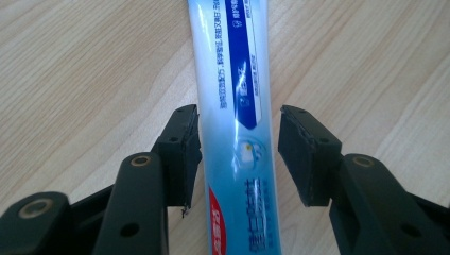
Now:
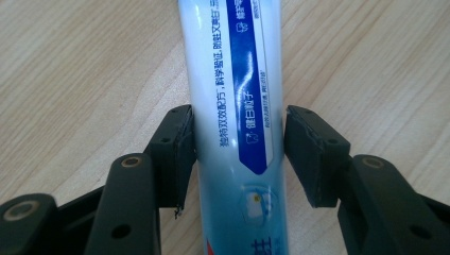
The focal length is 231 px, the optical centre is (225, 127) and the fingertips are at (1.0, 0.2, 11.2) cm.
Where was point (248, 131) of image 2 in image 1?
[242, 97]
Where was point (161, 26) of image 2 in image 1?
[174, 27]
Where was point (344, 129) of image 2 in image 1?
[320, 110]
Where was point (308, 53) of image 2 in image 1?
[291, 49]
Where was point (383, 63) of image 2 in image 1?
[352, 57]
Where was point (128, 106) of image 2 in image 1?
[144, 90]
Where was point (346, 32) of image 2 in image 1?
[321, 33]
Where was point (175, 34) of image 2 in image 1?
[185, 33]
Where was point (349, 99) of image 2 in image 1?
[325, 85]
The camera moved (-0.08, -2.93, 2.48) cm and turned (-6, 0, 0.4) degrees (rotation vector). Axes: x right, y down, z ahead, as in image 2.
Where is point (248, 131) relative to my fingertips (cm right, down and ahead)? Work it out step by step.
In image 1: (242, 97)
Lens distortion: small
With the camera's turn undone = (242, 97) rotated by (6, 0, -0.4) degrees = (242, 72)
Parallax in y = 72 − 131 = -59 px
Pixels from centre = 72 − 127 = -55 px
Depth = (focal length × move down − pixels from centre × move ahead) ÷ parallax = (231 × (-2.93) − (-55) × 2.48) ÷ (-59) = (-676.83 − (-136.4)) ÷ (-59) = -540.43 ÷ (-59) = 9.2 cm
Right of the camera = (x − centre x) × depth ÷ focal length = (248 − 225) × 9.2 ÷ 231 = 0.9 cm
Down from the camera = (y − centre y) × depth ÷ focal length = (131 − 127) × 9.2 ÷ 231 = 0.2 cm
From the fingertips = (right, down, depth) − fingertips = (0.9, 0.2, 9.2) − (1.0, 0.2, 11.2) = (-0.1, 0.0, -2.0) cm
Between the fingers? yes
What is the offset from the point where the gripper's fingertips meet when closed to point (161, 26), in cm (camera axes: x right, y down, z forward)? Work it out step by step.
In image 1: (174, 27)
Lens distortion: small
With the camera's turn undone = (174, 27) rotated by (6, 0, -0.4) degrees = (170, -3)
Parallax in y = -3 − 26 = -29 px
Pixels from centre = -3 − 127 = -130 px
Depth = (focal length × move down − pixels from centre × move ahead) ÷ parallax = (231 × (-2.93) − (-130) × 2.48) ÷ (-29) = (-676.83 − (-322.4)) ÷ (-29) = -354.43 ÷ (-29) = 12.2 cm
Right of the camera = (x − centre x) × depth ÷ focal length = (161 − 225) × 12.2 ÷ 231 = -3.4 cm
Down from the camera = (y − centre y) × depth ÷ focal length = (26 − 127) × 12.2 ÷ 231 = -5.3 cm
From the fingertips = (right, down, depth) − fingertips = (-3.4, -5.3, 12.2) − (1.0, 0.2, 11.2) = (-4.4, -5.5, 1.0) cm
Between the fingers? no
